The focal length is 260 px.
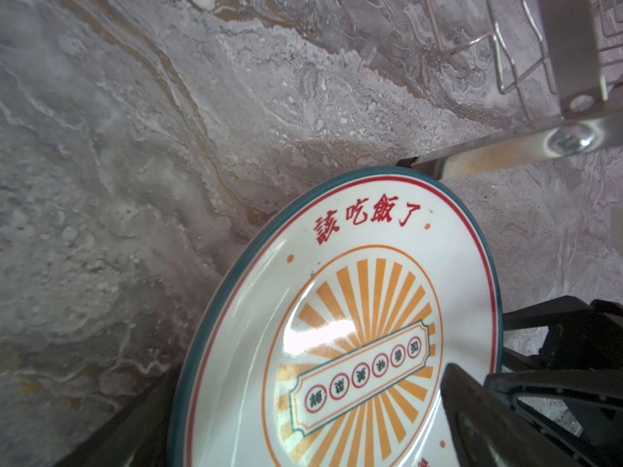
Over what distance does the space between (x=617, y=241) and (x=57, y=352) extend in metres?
0.579

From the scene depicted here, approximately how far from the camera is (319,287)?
124mm

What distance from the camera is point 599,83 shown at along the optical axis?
0.085 metres

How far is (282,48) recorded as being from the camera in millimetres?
122

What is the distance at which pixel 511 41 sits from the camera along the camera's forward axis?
0.723ft

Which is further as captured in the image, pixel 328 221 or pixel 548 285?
pixel 548 285

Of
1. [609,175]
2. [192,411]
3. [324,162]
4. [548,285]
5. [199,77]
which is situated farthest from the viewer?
[609,175]

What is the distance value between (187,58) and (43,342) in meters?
0.105

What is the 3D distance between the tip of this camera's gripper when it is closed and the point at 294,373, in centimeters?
3.1

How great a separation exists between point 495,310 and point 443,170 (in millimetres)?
109

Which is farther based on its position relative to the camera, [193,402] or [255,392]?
[255,392]

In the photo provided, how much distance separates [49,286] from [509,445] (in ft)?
0.458

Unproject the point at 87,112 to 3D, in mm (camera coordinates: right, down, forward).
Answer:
(-76, -38, 88)

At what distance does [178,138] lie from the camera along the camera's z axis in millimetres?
102

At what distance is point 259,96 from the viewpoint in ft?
0.383

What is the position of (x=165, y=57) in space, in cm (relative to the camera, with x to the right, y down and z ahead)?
(-5.5, -6.3, 9.9)

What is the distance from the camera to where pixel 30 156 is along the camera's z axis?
0.270 feet

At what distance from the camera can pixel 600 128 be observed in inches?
3.20

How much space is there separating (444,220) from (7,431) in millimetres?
196

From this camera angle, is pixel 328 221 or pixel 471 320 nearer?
pixel 328 221

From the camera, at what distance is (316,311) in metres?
0.126

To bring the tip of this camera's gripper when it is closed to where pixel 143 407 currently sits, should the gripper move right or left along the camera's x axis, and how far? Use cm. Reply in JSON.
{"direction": "left", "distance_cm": 4.5}

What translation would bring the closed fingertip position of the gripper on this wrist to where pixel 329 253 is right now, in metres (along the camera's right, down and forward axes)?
(0.008, -0.041, 0.028)

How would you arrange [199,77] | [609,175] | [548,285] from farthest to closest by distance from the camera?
[609,175]
[548,285]
[199,77]

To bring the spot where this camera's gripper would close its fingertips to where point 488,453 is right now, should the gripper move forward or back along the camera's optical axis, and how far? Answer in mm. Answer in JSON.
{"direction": "back", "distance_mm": 18}

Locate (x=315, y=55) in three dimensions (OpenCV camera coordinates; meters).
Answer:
(0.002, -0.084, 0.130)

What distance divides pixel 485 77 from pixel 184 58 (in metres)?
0.218
